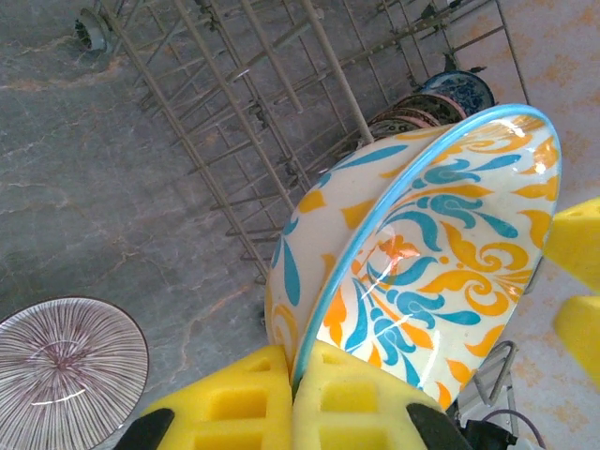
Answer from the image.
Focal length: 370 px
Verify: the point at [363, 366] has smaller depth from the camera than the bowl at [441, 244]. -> Yep
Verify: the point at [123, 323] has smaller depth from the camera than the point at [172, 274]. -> Yep
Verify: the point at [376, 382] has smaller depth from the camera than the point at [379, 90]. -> Yep
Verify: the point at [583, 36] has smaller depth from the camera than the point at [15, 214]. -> Nope
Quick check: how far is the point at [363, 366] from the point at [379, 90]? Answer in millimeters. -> About 580 mm
